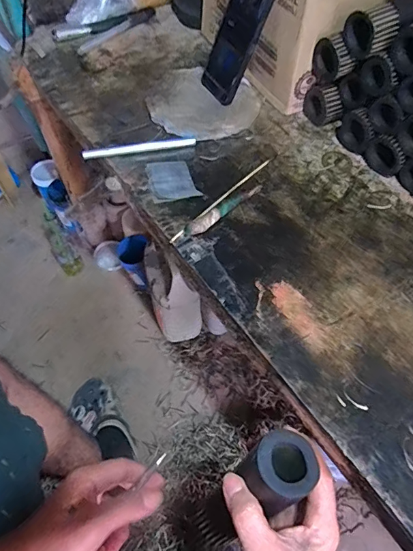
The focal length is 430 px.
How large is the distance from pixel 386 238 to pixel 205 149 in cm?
28.1

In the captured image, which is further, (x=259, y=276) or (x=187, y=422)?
(x=187, y=422)

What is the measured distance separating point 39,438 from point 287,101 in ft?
2.01

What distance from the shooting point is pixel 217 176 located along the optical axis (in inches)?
23.67

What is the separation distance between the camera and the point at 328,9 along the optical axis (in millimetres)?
560

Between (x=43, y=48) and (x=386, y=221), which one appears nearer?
(x=386, y=221)

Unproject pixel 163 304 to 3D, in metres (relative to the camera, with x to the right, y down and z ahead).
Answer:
(-0.089, 0.061, 0.872)

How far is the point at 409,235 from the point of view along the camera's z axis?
21.80 inches

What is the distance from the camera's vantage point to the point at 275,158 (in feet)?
2.04

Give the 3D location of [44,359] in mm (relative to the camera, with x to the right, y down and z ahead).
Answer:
(-385, 200, 1002)

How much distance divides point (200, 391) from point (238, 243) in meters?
0.52

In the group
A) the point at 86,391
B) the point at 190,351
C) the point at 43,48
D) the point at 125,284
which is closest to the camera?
the point at 43,48

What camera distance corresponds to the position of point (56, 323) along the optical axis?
1.05 m

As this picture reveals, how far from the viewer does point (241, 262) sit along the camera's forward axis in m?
0.52

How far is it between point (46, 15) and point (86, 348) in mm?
683

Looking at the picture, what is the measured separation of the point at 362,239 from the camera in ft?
1.80

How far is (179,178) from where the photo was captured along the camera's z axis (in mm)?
590

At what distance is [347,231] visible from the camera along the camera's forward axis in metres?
0.55

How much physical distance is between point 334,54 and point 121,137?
0.31m

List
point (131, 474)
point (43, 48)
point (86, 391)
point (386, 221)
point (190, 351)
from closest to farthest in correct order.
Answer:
point (131, 474) < point (386, 221) < point (43, 48) < point (86, 391) < point (190, 351)

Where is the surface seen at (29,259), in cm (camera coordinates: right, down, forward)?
(-48.0, -4.2, 115.3)

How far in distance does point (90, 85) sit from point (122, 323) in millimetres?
556

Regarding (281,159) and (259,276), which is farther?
(281,159)
